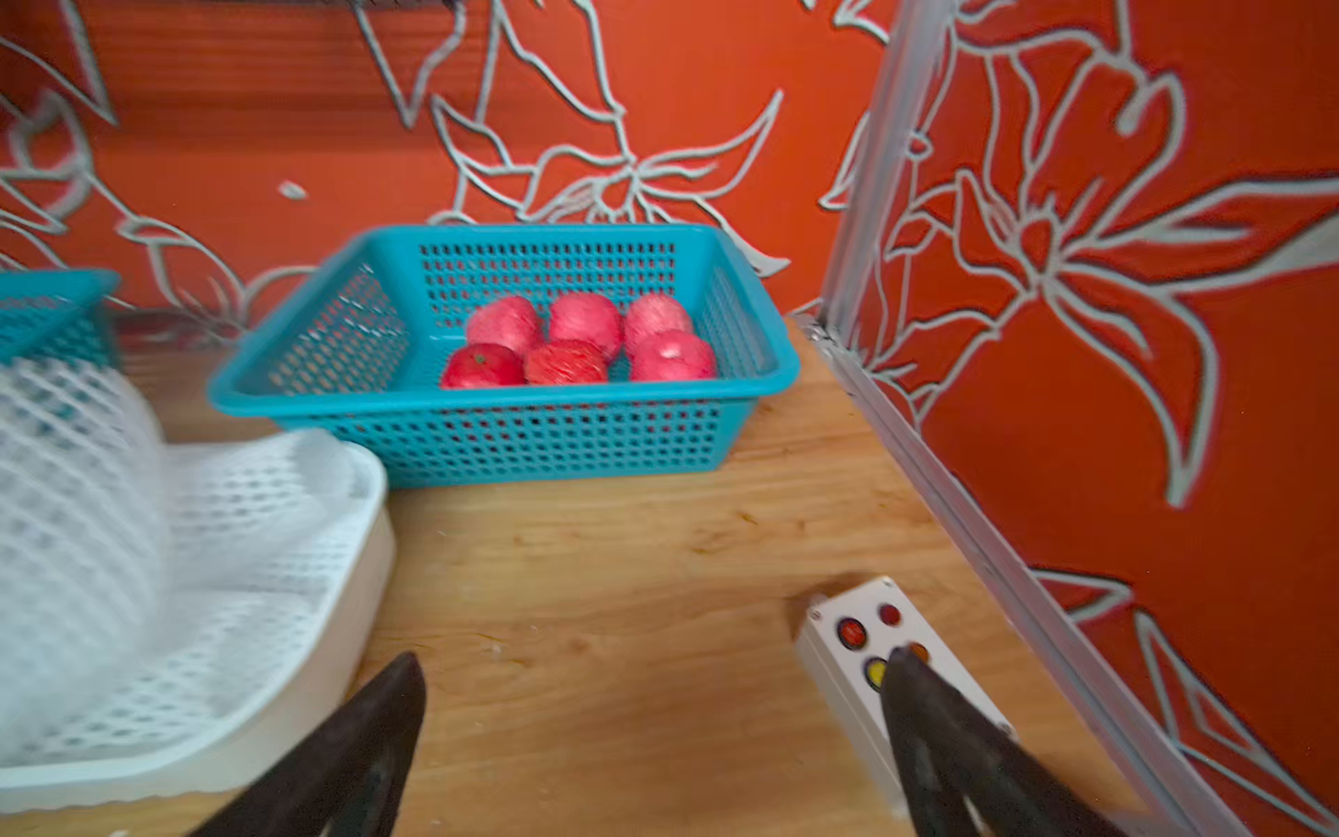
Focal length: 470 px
In terms of the image's left and right, which way does the apple located at (485, 364) go to reach the white tray located at (225, 754)?
Left
Relative to the teal basket located at (341, 361), is the white tray located at (225, 754) up or down in the image?
Down
To head to the white tray located at (225, 754), should the apple located at (485, 364) move down or up in the image?
Down
Thinking about the apple located at (485, 364), would the white tray located at (225, 754) need to go farther away from the camera or closer to the camera to end up in the same spot?
Farther
To end up at the teal basket located at (341, 361), does the white tray located at (225, 754) have to move farther from the camera or closer to it?
Farther
I'm curious, is the teal basket located at (341, 361) narrower than 20 centimetres? Yes or no?
No
